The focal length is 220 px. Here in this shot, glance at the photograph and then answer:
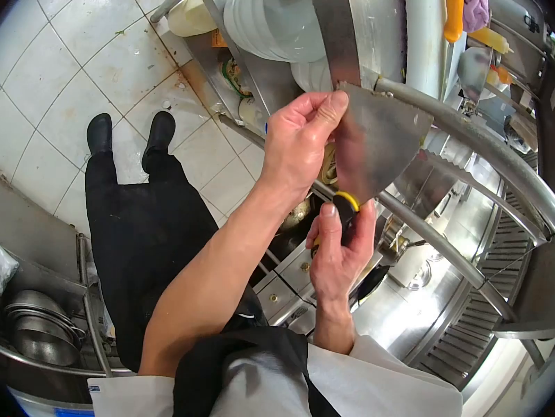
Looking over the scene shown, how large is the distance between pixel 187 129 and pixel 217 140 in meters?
0.183

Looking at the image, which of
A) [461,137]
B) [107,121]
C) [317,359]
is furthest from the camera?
[107,121]

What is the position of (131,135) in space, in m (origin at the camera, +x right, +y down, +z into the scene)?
(-0.621, -0.305, 0.714)

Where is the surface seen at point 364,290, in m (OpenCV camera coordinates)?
(0.764, 0.731, 1.687)

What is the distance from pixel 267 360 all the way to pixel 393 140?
10.95 inches

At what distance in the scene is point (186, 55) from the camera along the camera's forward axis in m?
0.661

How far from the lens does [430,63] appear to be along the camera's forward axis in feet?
0.487

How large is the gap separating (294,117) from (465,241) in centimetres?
279.1

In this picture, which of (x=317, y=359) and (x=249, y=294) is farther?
(x=249, y=294)

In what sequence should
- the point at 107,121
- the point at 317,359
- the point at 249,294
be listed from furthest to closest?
the point at 107,121 > the point at 249,294 > the point at 317,359

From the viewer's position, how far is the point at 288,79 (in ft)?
1.495

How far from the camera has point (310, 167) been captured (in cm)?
19.2

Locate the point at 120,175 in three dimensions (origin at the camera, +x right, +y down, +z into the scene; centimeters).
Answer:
(-70.7, -14.2, 76.2)

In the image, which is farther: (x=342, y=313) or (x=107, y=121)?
(x=107, y=121)

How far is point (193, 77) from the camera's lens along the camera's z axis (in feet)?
2.496

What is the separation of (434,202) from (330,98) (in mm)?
256

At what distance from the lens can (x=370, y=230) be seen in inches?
8.26

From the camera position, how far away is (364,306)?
5.723ft

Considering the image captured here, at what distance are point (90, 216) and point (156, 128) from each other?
496 millimetres

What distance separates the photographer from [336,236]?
22.0cm

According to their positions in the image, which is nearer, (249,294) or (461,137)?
(461,137)

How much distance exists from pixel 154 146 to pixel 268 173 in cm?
77.8

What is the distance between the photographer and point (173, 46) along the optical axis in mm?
609
